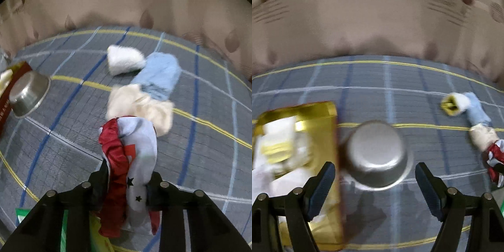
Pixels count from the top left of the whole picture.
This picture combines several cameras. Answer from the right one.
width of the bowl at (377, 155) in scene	10.2 cm.
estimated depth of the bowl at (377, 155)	18.5 cm.
